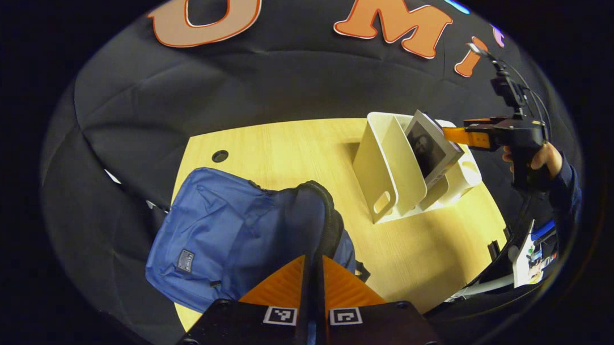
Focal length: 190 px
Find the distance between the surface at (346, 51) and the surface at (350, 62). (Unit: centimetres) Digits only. 4.5
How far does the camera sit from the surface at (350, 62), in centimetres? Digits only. 43.5
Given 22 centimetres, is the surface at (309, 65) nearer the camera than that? no
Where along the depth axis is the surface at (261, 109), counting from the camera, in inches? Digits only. 22.4
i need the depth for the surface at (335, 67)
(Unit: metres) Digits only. 0.453
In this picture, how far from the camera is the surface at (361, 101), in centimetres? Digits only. 61.1
